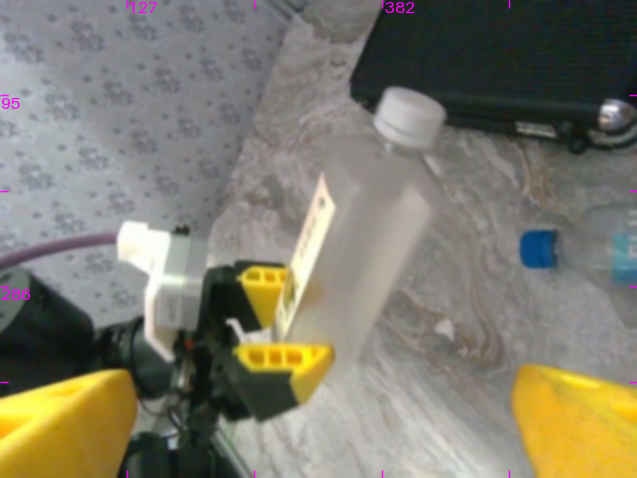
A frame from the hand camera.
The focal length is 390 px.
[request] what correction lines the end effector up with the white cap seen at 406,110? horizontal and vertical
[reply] 0.039 m right, 0.049 m up
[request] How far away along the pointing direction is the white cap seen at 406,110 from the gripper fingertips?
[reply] Around 0.117 m
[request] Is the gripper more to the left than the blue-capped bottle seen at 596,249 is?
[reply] Yep
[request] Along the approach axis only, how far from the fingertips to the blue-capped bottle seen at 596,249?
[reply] Around 0.160 m
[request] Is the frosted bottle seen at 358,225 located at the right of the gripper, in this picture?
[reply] Yep
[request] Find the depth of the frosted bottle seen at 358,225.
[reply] Around 0.196 m
